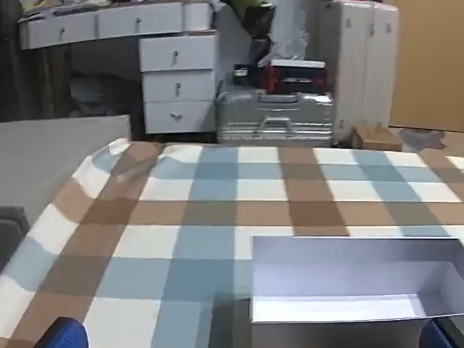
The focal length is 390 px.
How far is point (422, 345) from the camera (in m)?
0.104
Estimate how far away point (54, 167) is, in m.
0.473
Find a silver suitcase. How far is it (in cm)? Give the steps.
Pixel: (250, 117)
Endpoints: (217, 114), (334, 117)
Size in the image = √((334 − 217)² + (117 − 114)²) = 117 px
Real size ≈ 47.7 cm
Distance = focal length × real size ÷ size in the image = 390 × 47.7 ÷ 117 = 159.0 cm
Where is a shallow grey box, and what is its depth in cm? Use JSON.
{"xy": [338, 309], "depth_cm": 32.0}
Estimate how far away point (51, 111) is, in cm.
184.4
